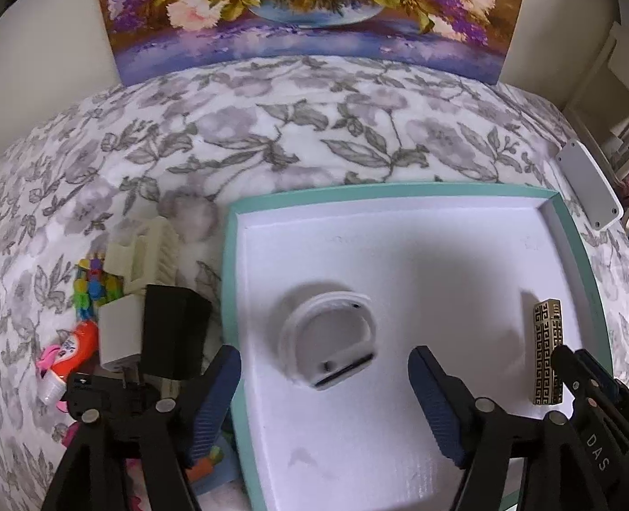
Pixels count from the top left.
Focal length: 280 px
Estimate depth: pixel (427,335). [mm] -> 161 mm
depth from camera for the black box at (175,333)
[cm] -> 13 cm
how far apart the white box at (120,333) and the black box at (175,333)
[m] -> 0.05 m
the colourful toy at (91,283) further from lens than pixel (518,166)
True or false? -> false
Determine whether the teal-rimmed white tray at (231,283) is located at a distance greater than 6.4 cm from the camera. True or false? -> true
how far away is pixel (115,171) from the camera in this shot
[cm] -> 21 cm
